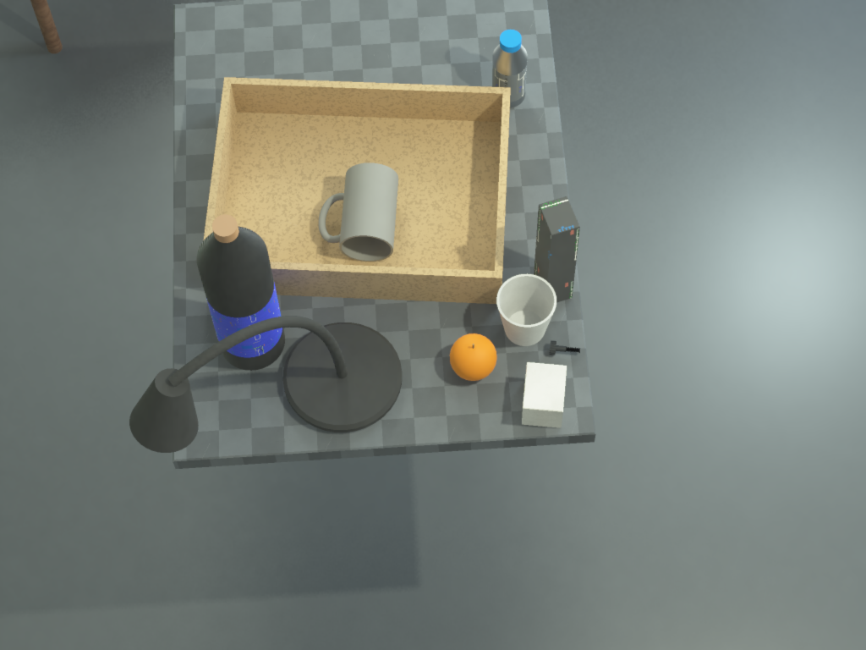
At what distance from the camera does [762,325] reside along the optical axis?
3142 millimetres

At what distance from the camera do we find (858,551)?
9.694 feet

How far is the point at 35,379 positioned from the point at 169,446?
1.028 metres

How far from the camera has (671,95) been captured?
3359mm

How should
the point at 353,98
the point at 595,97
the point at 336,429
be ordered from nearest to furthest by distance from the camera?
the point at 336,429
the point at 353,98
the point at 595,97

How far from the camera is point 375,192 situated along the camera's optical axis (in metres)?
2.445

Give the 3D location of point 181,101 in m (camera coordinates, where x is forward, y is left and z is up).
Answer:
(2.605, 0.362, 0.320)

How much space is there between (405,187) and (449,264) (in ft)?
0.450

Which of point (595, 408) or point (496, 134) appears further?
point (595, 408)

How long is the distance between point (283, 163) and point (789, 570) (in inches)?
42.53

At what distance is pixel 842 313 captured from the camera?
3.150 meters

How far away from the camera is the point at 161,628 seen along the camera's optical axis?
291.7 cm

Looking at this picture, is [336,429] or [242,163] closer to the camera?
[336,429]

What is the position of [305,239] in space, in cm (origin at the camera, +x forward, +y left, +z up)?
(249.6, 17.5, 11.7)

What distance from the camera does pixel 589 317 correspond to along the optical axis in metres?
3.154

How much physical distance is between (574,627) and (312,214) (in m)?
0.846

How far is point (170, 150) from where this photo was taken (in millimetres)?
3323

